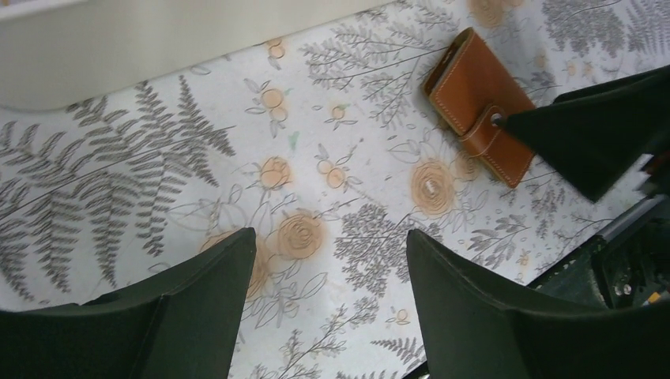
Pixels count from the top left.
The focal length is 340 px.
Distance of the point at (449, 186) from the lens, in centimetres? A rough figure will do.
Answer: Around 25 centimetres.
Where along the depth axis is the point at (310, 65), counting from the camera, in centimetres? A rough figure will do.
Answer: Roughly 21 centimetres from the viewpoint.
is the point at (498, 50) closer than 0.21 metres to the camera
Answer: No
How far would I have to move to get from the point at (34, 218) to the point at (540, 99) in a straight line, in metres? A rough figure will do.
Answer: My estimate is 0.37 metres.
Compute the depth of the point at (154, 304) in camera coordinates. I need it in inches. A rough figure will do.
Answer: The camera is 3 inches from the point at (154, 304).
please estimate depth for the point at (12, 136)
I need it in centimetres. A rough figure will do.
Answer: It's 15 centimetres away.
